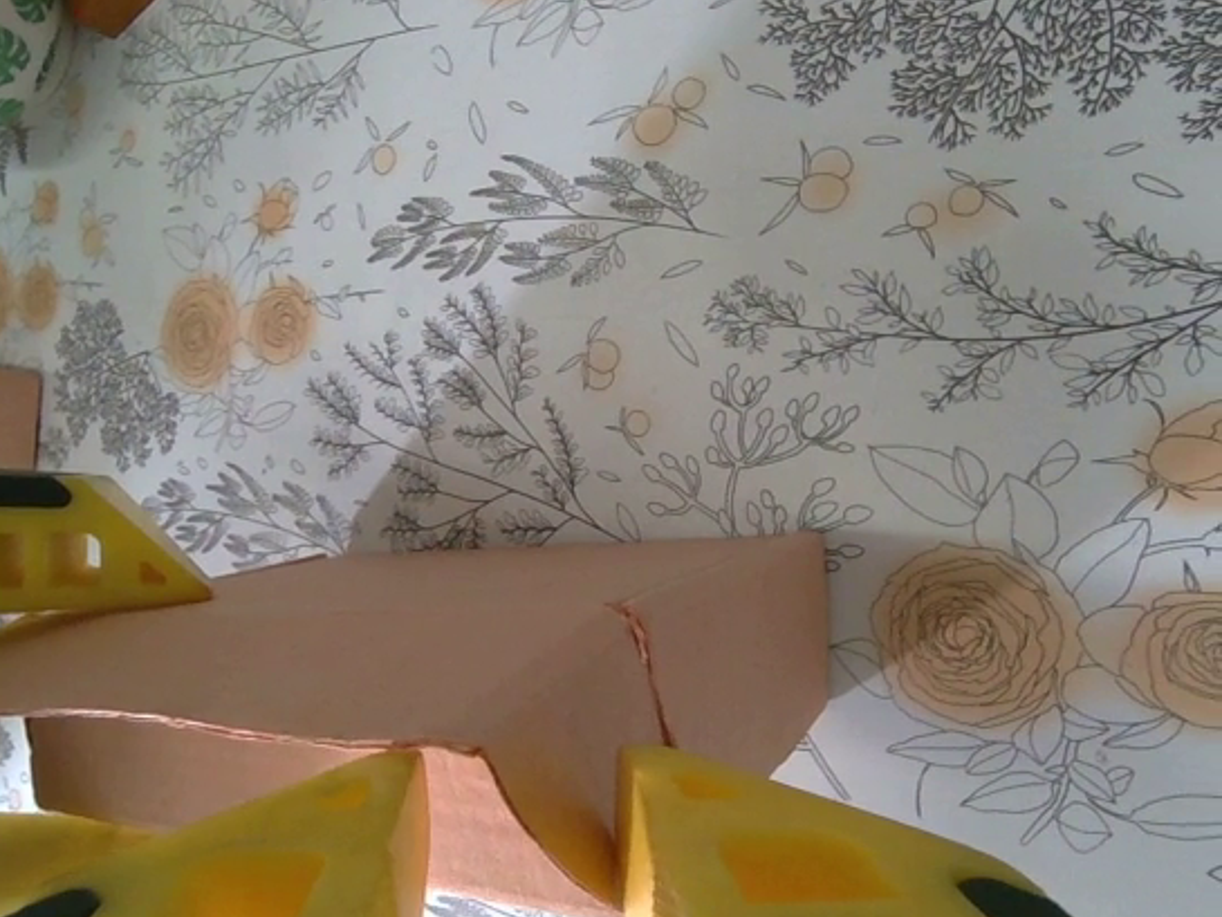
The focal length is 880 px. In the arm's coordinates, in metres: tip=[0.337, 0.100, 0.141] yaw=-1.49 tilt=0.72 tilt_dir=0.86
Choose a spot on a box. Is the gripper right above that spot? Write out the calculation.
Box: at (521, 664)
Spot straight below the gripper: (553, 772)
Offset right in the image ≈ -0.007 m
Offset up in the image ≈ 0.010 m
Image right, in the arm's axes = (cos(yaw), sin(yaw)) = (cos(-1.49), sin(-1.49)) = (0.081, -0.997)
Image up, in the arm's axes = (-sin(yaw), cos(yaw)) = (0.997, 0.081)
Move = offset right × image right + offset up × image up = -0.007 × (0.081, -0.997) + 0.010 × (0.997, 0.081) = (0.009, 0.008) m
Target = tip + move = (0.337, 0.100) + (0.009, 0.008) = (0.346, 0.108) m
Distance to move = √(0.009² + 0.008²) = 0.012 m
Lined up (within 0.02 m)? 0.012 < 0.02, so yes
